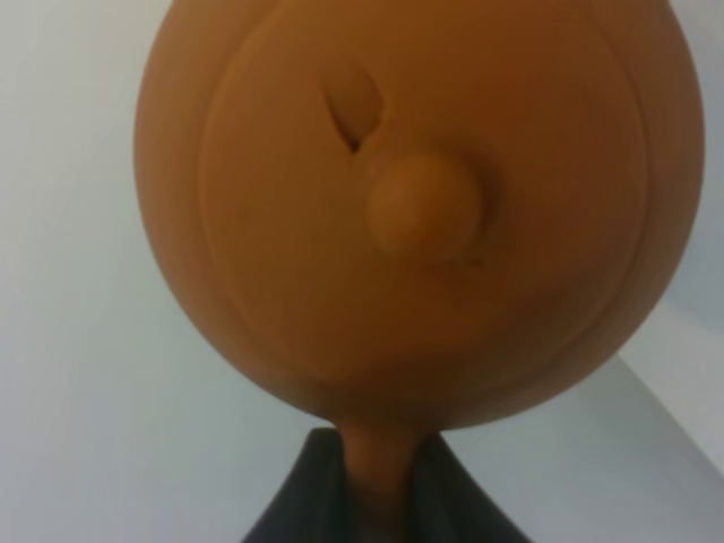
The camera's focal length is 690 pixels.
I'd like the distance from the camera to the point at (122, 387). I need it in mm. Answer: 262 millimetres
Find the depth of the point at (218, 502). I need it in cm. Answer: 27.8 centimetres
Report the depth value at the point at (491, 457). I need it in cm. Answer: 26.5 centimetres
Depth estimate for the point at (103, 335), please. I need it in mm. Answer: 258 millimetres
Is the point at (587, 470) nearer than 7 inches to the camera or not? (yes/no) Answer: No
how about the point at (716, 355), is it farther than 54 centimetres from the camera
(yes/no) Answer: No
